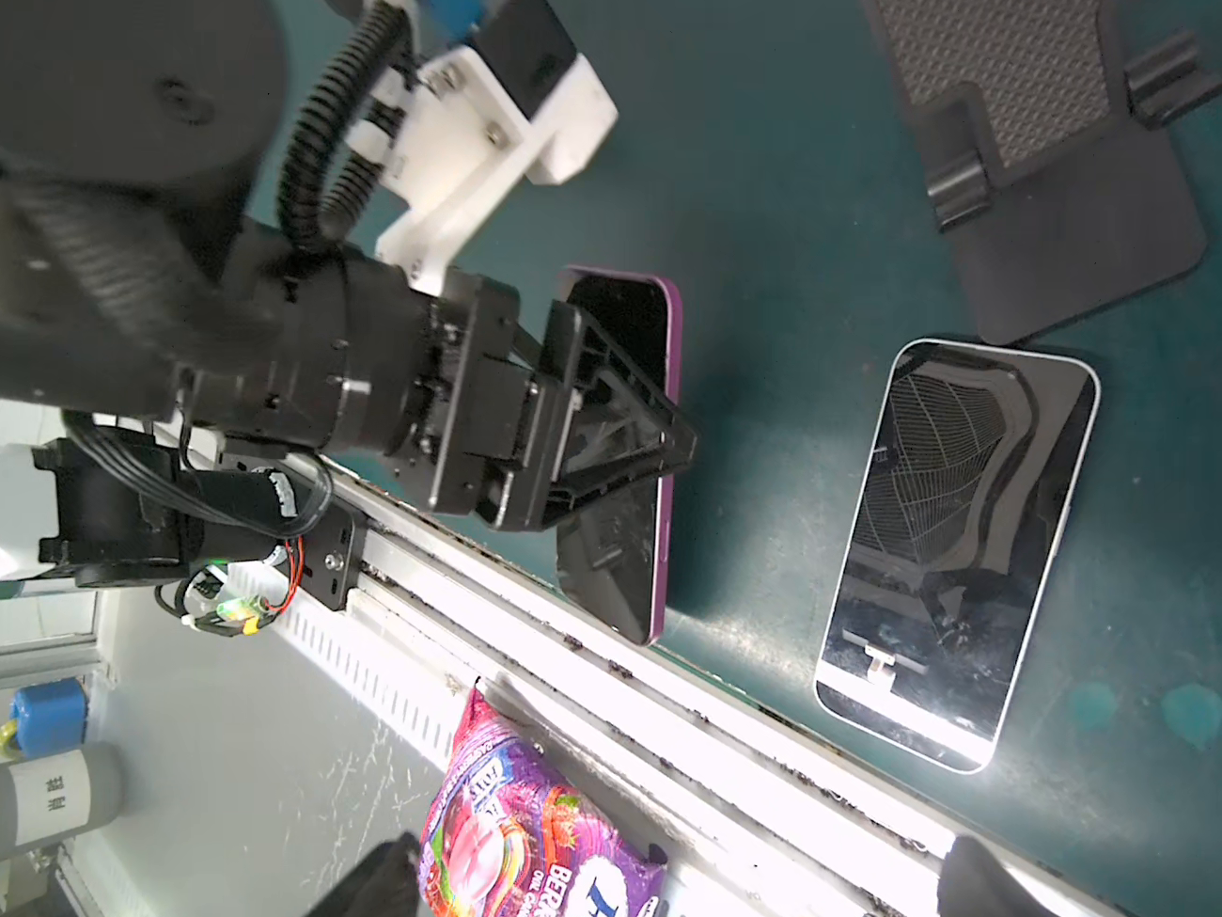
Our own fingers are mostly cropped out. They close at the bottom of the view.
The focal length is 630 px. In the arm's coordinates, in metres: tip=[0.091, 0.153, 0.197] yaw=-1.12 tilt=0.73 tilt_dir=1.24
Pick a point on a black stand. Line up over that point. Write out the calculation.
Black stand: at (1041, 135)
Spot straight below the gripper: (921, 655)
Error right in the image ≈ 0.045 m
Error up in the image ≈ 0.151 m
Image right, in the arm's axes = (cos(yaw), sin(yaw)) = (cos(-1.12), sin(-1.12)) = (0.436, -0.900)
Image up, in the arm's axes = (-sin(yaw), cos(yaw)) = (0.900, 0.436)
Move = error right × image right + error up × image up = 0.045 × (0.436, -0.900) + 0.151 × (0.900, 0.436) = (0.156, 0.025) m
New position = tip + move = (0.091, 0.153) + (0.156, 0.025) = (0.247, 0.178) m
Length of the move = √(0.156² + 0.025²) = 0.158 m
Lined up before the move (within 0.02 m)? 0.158 ≥ 0.02, so no
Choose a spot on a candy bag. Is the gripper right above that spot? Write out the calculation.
Candy bag: at (542, 899)
Spot straight below the gripper: (921, 655)
Error right in the image ≈ -0.183 m
Error up in the image ≈ -0.132 m
Image right, in the arm's axes = (cos(yaw), sin(yaw)) = (cos(-1.12), sin(-1.12)) = (0.436, -0.900)
Image up, in the arm's axes = (-sin(yaw), cos(yaw)) = (0.900, 0.436)
Move = error right × image right + error up × image up = -0.183 × (0.436, -0.900) + (-0.132) × (0.900, 0.436) = (-0.199, 0.107) m
New position = tip + move = (0.091, 0.153) + (-0.199, 0.107) = (-0.108, 0.260) m
Length of the move = √((-0.199)² + 0.107²) = 0.226 m
Lined up (within 0.02 m)? 0.226 ≥ 0.02, so no
